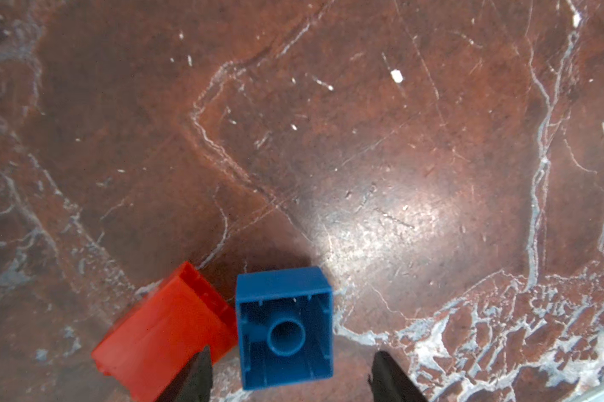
Q1. If a divider were set up midway between the red plastic studded brick @ x=183, y=318 and the blue lego @ x=282, y=299, which compartment would the blue lego @ x=282, y=299 end up in, from the camera's view: left or right?
A1. Right.

Q2. After rotating the picture half a turn, is the red plastic studded brick @ x=183, y=318 on the right or left of the blue lego @ x=282, y=299?
A2. Right.

